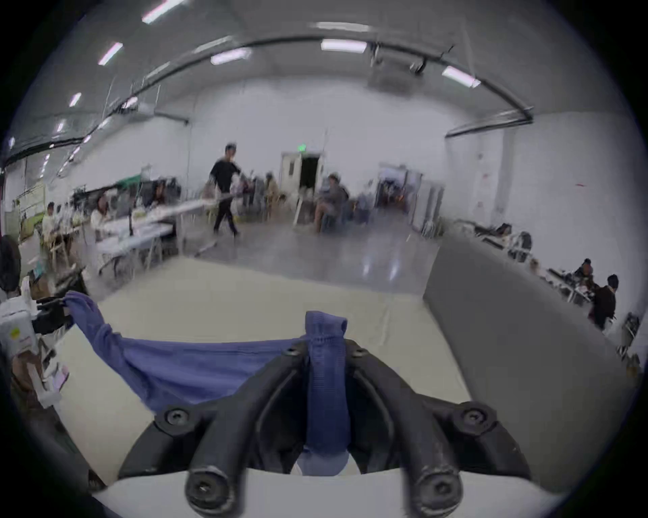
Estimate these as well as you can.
1. The surface at (479, 309) vs the surface at (315, 163): is the first one farther from the camera?
(1) No
(2) Yes
(1) No
2. More than 4 m between the camera and the surface at (297, 147)?
(1) Yes
(2) No
(1) Yes
3. In terms of depth, which comes first from the camera: the surface at (356, 240) or the surface at (476, 182)?
(1) the surface at (476, 182)
(2) the surface at (356, 240)
(2) the surface at (356, 240)
4. How far does the camera sit from the surface at (305, 173)?
(1) 1.85 m
(2) 3.44 m
(3) 6.40 m
(3) 6.40 m
